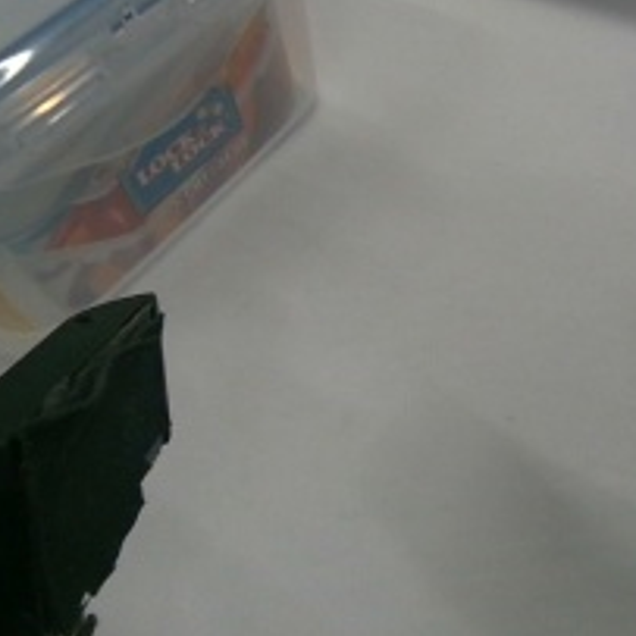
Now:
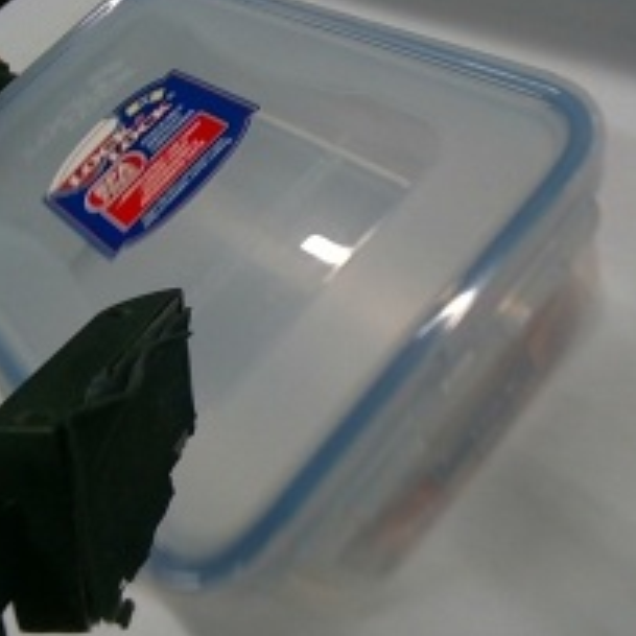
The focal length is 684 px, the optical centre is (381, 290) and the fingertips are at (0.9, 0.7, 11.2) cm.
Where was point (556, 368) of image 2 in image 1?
[269, 144]
